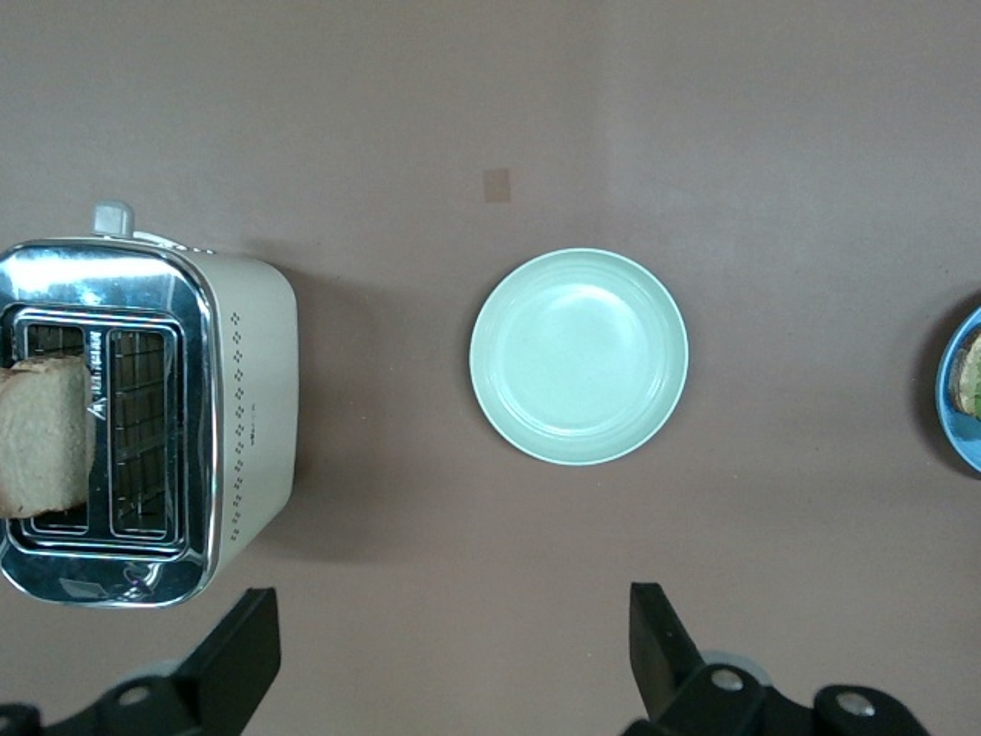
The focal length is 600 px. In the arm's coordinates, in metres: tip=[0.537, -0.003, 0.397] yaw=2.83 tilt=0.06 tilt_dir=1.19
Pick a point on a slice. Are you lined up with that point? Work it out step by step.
Slice: at (46, 436)
Where the gripper would land: (486, 379)
Offset right in the image ≈ -0.274 m
Offset up in the image ≈ -0.004 m
Image right, in the arm's axes = (cos(yaw), sin(yaw)) = (cos(2.83), sin(2.83)) = (-0.952, 0.307)
Image up, in the arm's axes = (-sin(yaw), cos(yaw)) = (-0.307, -0.952)
Move = offset right × image right + offset up × image up = -0.274 × (-0.952, 0.307) + (-0.004) × (-0.307, -0.952) = (0.262, -0.080) m
Target = tip + move = (0.537, -0.003) + (0.262, -0.080) = (0.799, -0.083) m
Distance to move = √(0.262² + (-0.080)²) = 0.274 m
Lined up (within 0.02 m)? 0.274 ≥ 0.02, so no
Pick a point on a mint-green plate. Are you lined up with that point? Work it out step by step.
Mint-green plate: at (580, 341)
Where the gripper would land: (486, 379)
Offset right in the image ≈ 0.088 m
Offset up in the image ≈ 0.033 m
Image right, in the arm's axes = (cos(yaw), sin(yaw)) = (cos(2.83), sin(2.83)) = (-0.952, 0.307)
Image up, in the arm's axes = (-sin(yaw), cos(yaw)) = (-0.307, -0.952)
Move = offset right × image right + offset up × image up = 0.088 × (-0.952, 0.307) + 0.033 × (-0.307, -0.952) = (-0.094, -0.004) m
Target = tip + move = (0.537, -0.003) + (-0.094, -0.004) = (0.443, -0.007) m
Distance to move = √((-0.094)² + (-0.004)²) = 0.094 m
Lined up (within 0.02 m)? 0.094 ≥ 0.02, so no
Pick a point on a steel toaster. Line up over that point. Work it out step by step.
Steel toaster: at (181, 330)
Where the gripper would land: (486, 379)
Offset right in the image ≈ -0.189 m
Offset up in the image ≈ 0.060 m
Image right, in the arm's axes = (cos(yaw), sin(yaw)) = (cos(2.83), sin(2.83)) = (-0.952, 0.307)
Image up, in the arm's axes = (-sin(yaw), cos(yaw)) = (-0.307, -0.952)
Move = offset right × image right + offset up × image up = -0.189 × (-0.952, 0.307) + 0.060 × (-0.307, -0.952) = (0.162, -0.115) m
Target = tip + move = (0.537, -0.003) + (0.162, -0.115) = (0.699, -0.118) m
Distance to move = √(0.162² + (-0.115)²) = 0.199 m
Lined up to begin with (within 0.02 m)? 0.199 ≥ 0.02, so no
